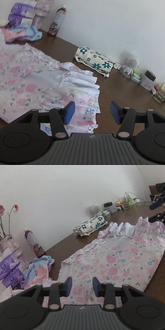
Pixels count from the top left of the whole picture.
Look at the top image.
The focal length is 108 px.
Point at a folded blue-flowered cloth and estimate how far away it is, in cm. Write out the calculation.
Location: (95, 61)
Opposite edges: (77, 50), (110, 69)
Apparent size = √((110 - 77)² + (69 - 50)²) = 38 px
True size ≈ 16.3 cm
Distance from the camera = focal length · true size / apparent size = 108 · 16.3 / 38 = 46.3 cm
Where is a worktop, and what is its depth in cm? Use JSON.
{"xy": [121, 95], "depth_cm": 38.9}
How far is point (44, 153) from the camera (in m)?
0.04
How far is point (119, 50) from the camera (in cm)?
65.1
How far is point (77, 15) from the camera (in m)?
0.60
